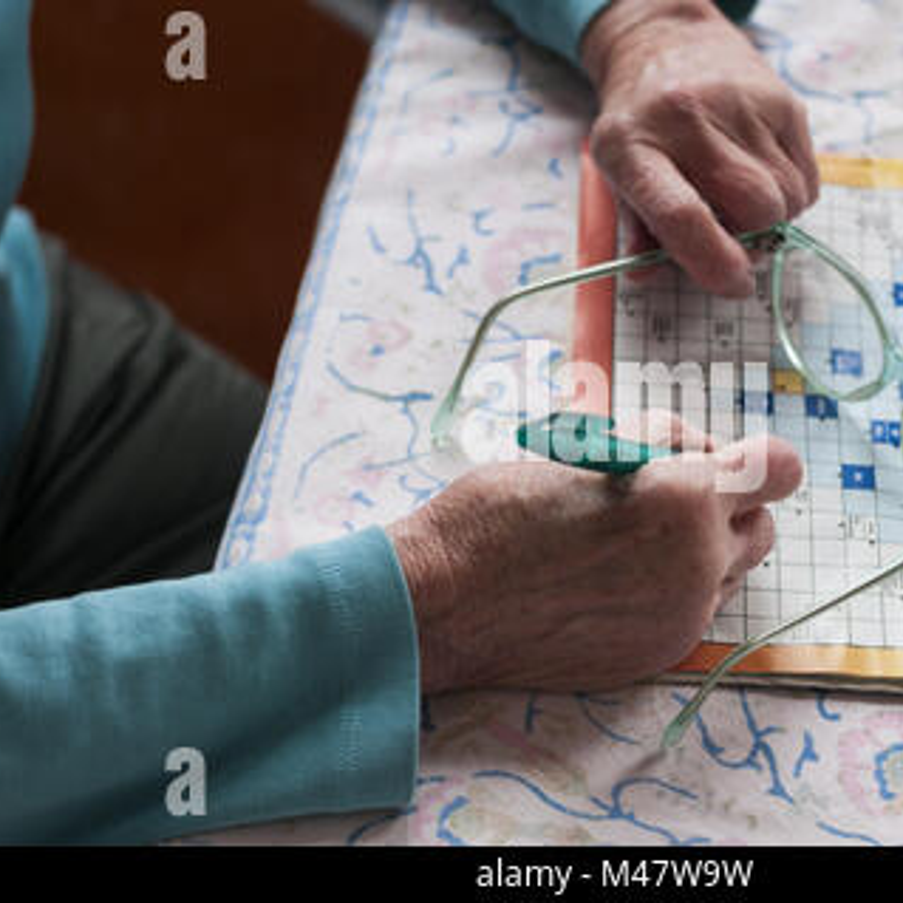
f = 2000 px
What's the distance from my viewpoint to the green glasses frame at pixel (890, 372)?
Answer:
70.2 cm.
